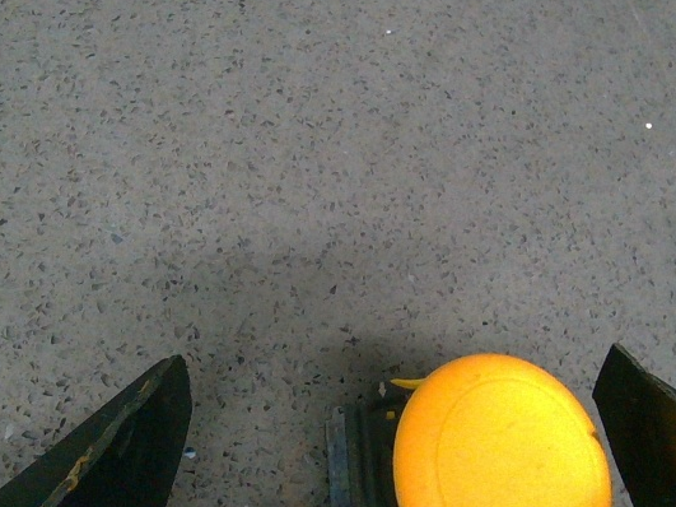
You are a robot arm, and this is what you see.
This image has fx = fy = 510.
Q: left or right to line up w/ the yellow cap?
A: Right
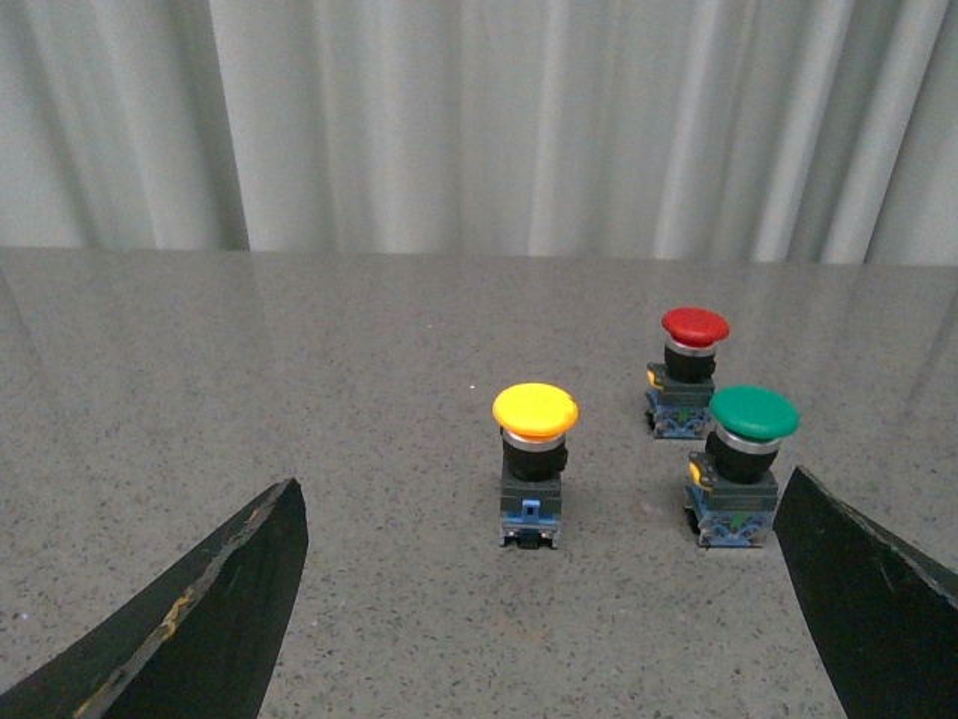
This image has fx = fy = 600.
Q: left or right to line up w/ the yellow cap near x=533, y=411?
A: Right
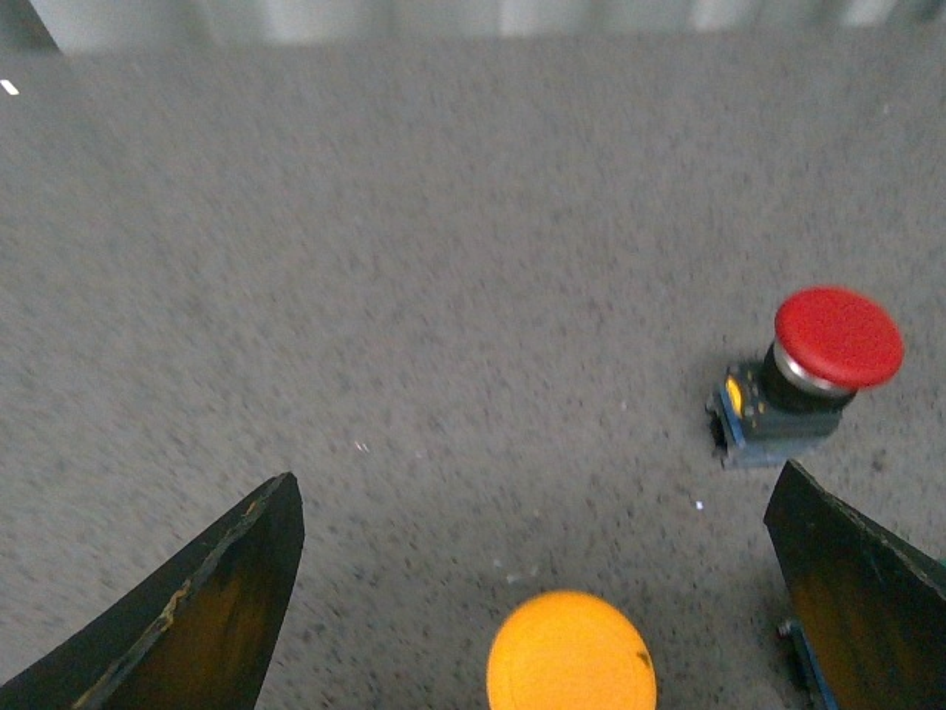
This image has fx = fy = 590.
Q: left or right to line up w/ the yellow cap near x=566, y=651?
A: Right
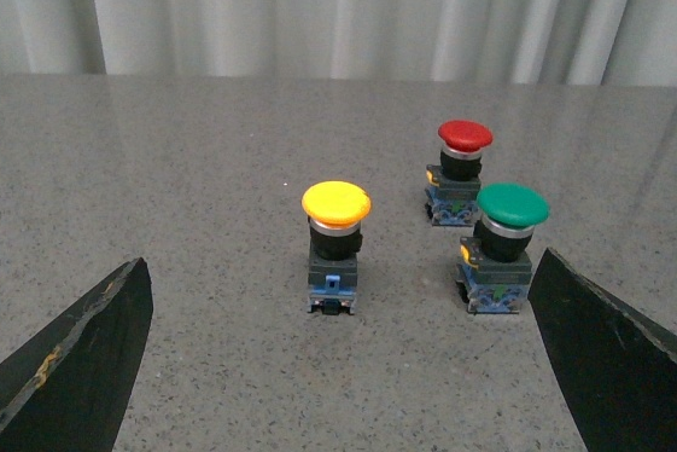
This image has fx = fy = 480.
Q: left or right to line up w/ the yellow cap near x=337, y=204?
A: Right
